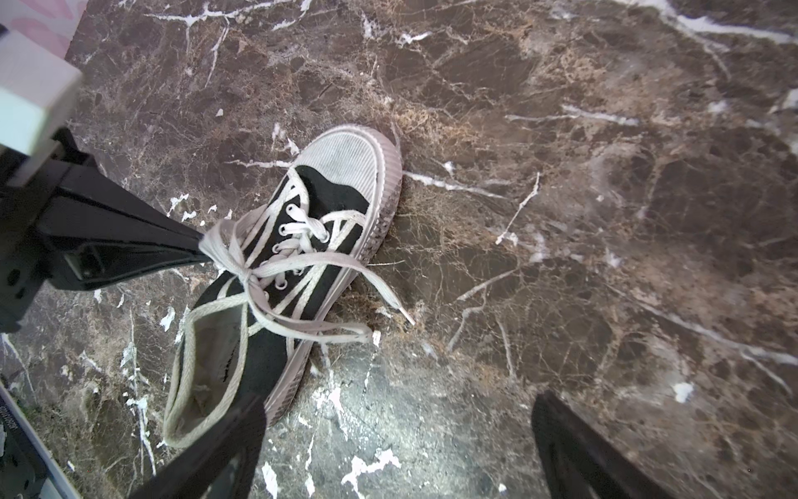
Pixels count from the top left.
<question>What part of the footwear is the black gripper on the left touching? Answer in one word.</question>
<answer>Laces</answer>
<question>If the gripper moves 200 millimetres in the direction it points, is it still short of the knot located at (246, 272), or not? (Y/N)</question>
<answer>N</answer>
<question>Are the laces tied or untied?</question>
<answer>The laces are tied in a bow.</answer>
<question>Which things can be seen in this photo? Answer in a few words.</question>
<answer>A sneaker, gripper parts, a marbled surface</answer>
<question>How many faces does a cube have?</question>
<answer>A cube has six faces.</answer>
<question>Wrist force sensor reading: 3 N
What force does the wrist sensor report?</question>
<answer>3 N</answer>
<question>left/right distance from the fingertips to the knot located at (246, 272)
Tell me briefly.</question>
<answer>Something like 97 millimetres left.</answer>
